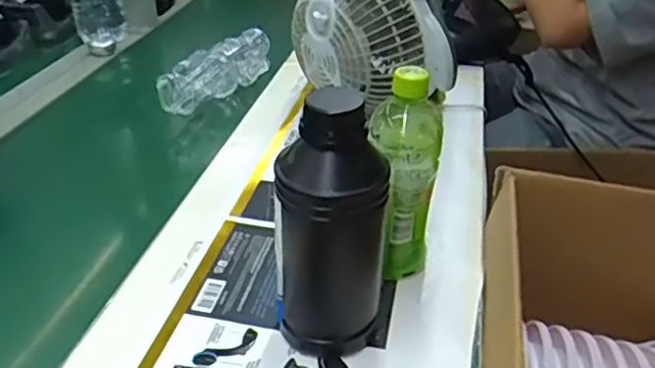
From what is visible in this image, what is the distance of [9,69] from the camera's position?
106.0 centimetres

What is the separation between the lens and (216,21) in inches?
60.14

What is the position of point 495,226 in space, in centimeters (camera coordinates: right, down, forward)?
(16.9, 4.3, 62.1)

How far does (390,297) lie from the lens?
58.8 centimetres

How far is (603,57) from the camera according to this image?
990 millimetres

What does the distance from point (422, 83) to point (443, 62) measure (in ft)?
0.939

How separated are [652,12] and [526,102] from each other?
0.348 meters

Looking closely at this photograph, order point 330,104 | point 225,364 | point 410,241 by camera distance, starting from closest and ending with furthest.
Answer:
point 330,104
point 225,364
point 410,241

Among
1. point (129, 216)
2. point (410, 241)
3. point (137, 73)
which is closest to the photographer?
point (410, 241)

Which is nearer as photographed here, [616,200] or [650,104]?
[616,200]

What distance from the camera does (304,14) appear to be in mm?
803

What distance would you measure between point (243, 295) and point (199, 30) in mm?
1005

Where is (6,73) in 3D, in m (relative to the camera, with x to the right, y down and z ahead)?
(-0.550, -0.190, 1.053)

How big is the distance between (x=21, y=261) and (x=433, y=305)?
1.611ft

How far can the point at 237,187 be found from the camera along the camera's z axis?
2.404 feet

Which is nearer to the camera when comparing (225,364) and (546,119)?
(225,364)

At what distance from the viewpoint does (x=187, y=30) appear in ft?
4.602

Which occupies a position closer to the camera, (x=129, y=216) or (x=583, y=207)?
(x=583, y=207)

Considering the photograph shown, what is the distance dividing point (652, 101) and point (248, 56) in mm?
704

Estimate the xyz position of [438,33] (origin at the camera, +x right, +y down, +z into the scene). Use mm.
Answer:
(136, -184, 753)

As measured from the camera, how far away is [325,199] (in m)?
0.439

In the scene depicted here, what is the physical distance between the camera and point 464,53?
1138 millimetres

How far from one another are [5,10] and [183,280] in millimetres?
742
